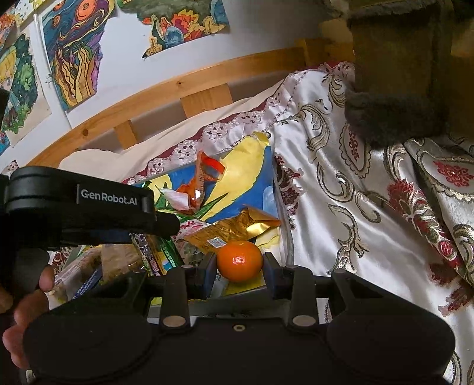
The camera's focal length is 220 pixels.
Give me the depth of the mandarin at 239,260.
13.0 centimeters
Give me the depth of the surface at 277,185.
23.8 centimeters
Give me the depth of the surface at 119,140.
49.7 centimeters
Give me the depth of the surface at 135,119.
48.4 centimeters
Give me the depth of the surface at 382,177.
17.8 centimeters
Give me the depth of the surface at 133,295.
6.6 centimeters
